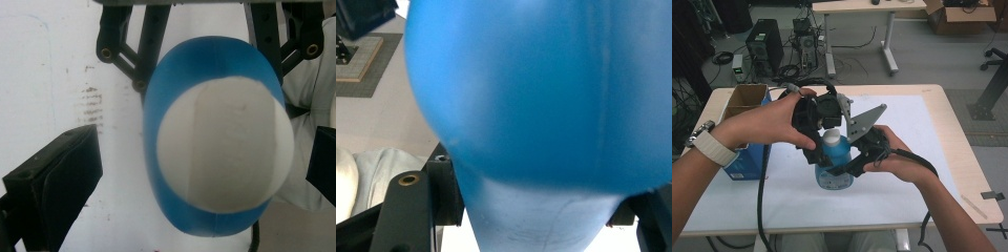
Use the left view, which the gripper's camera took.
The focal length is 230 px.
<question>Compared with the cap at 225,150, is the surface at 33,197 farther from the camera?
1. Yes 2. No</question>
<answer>1. Yes</answer>
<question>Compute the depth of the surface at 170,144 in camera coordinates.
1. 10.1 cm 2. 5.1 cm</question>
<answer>2. 5.1 cm</answer>
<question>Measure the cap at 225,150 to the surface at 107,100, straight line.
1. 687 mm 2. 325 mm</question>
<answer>2. 325 mm</answer>
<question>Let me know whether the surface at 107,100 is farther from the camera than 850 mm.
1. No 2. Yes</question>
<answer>1. No</answer>
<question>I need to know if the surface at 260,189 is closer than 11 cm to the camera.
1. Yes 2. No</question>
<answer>1. Yes</answer>
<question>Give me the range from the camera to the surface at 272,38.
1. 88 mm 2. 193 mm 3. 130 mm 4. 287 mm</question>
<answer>1. 88 mm</answer>
